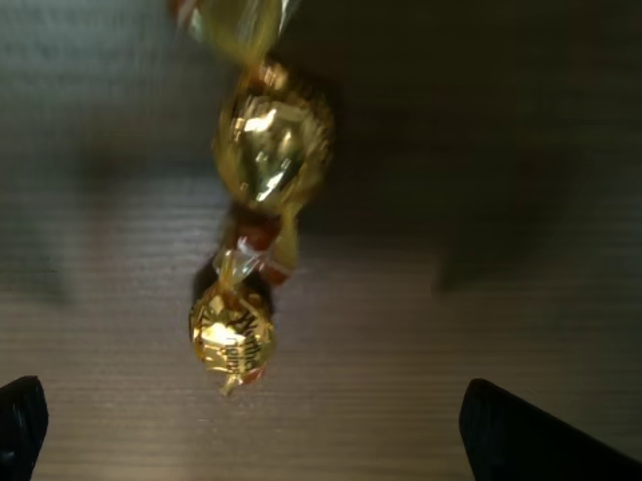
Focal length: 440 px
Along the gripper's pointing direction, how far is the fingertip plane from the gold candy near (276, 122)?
Still 0.6 cm.
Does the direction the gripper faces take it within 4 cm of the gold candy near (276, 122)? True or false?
False
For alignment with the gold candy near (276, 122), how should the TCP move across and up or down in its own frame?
Move 0.3 cm right and 5.6 cm up.
